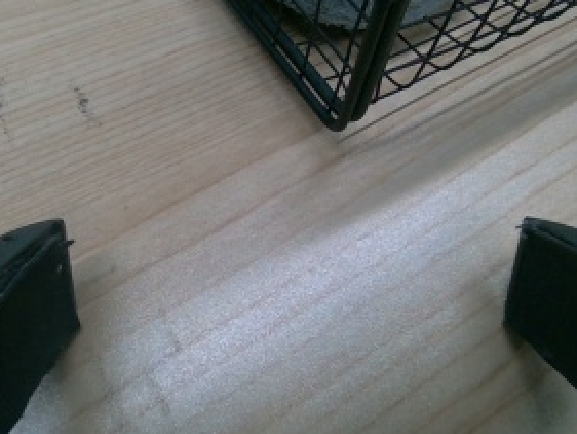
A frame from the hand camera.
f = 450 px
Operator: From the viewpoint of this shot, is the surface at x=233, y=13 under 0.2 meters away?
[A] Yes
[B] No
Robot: A
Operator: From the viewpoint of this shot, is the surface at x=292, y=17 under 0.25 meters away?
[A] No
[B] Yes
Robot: B
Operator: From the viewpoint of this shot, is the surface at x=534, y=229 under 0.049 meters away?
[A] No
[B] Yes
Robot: A
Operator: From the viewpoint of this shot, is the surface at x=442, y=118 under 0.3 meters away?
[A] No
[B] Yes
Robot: B
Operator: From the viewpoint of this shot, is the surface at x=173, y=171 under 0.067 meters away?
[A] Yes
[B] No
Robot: B
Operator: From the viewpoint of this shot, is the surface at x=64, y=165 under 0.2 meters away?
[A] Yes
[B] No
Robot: A
